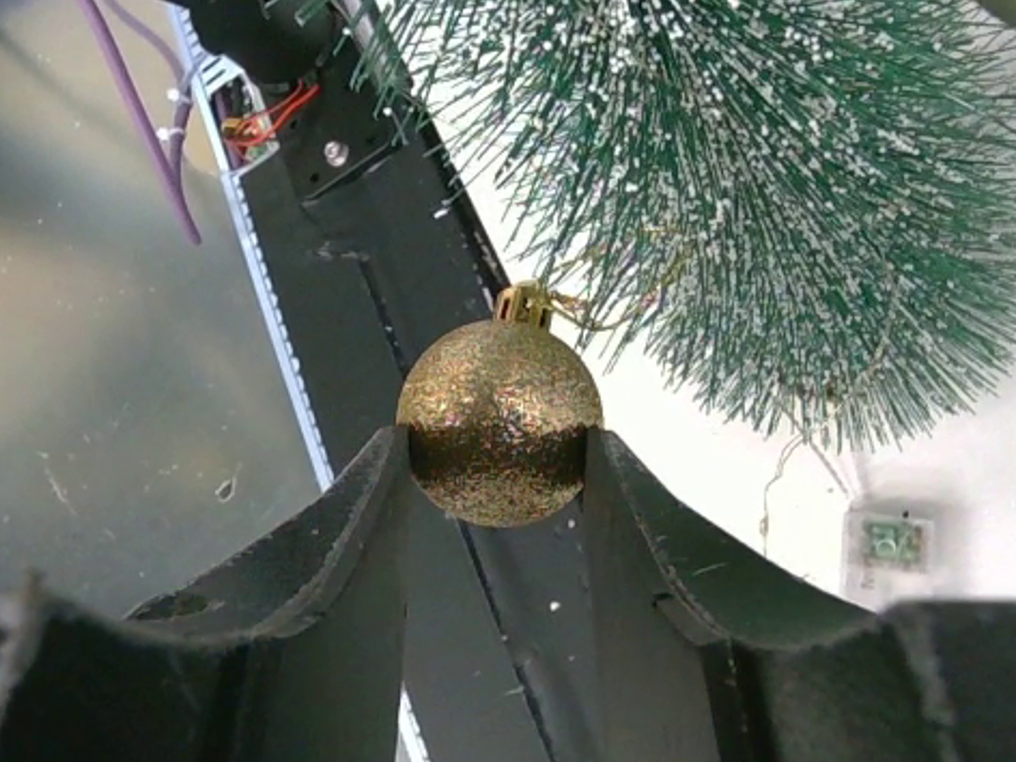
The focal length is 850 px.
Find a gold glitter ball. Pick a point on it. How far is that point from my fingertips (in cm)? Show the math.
Where the fingertips would meet: at (500, 445), depth ≈ 14.9 cm
Gold glitter ball: at (500, 407), depth ≈ 14.5 cm
Forward = object depth − fingertip depth = 14.5 − 14.9 = -0.4 cm
Right of the fingertips ≈ 0.0 cm
Down from the fingertips ≈ -0.7 cm
Total distance = √(forward² + right² + down²) = √((-0.4)² + 0.0² + (-0.7)²) = 0.8 cm
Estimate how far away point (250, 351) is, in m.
0.488
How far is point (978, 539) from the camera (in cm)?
32.6
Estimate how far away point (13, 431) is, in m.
0.558
